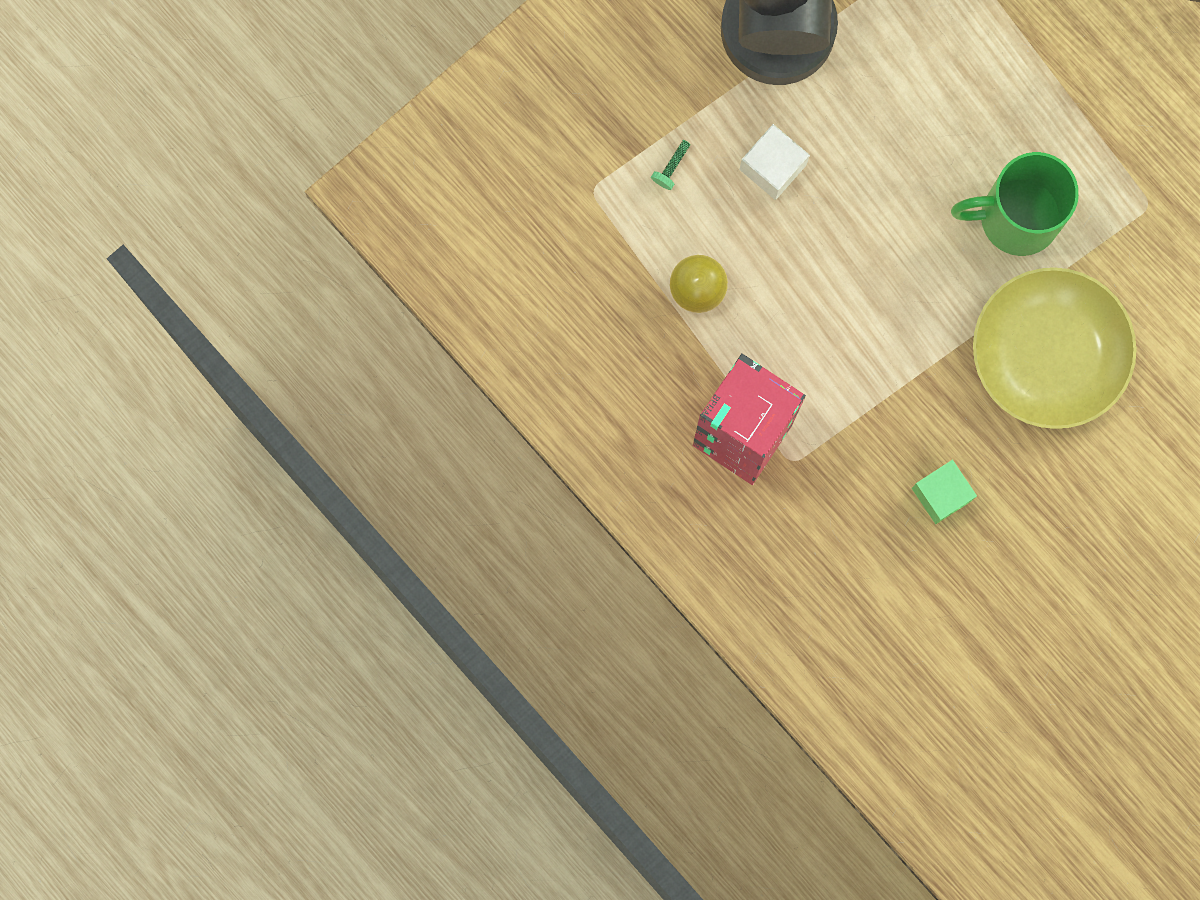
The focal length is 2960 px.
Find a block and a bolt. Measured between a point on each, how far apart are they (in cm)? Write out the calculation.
Block: at (944, 492), depth: about 284.2 cm
Bolt: at (670, 167), depth: about 291.1 cm
Gap in the image plane: about 41.3 cm
Depth gap = 291.1 - 284.2 = 6.9 cm
Straight-line distance = sqrt(gap in the image plane^2 + depth gap^2) = sqrt(41.3^2 + 6.9^2) = 41.9 cm
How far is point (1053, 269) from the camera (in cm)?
288.4
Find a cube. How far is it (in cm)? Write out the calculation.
Position in the image: (774, 162)
Opposite edges: (756, 182), (792, 140)
Apparent size = sqrt((792 - 756)^2 + (182 - 140)^2) = 55 px
Physical size: about 5.4 cm
Depth = focal length * physical size / apparent size = 2960 * 5.4 / 55 = 290.6 cm
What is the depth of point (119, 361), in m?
3.621
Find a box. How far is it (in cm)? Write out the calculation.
Position in the image: (747, 419)
Opposite edges: (712, 396), (780, 441)
Apparent size = sqrt((780 - 712)^2 + (441 - 396)^2) = 82 px
Physical size: about 7.5 cm
Depth = focal length * physical size / apparent size = 2960 * 7.5 / 82 = 270.7 cm
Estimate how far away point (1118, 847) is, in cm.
283.9
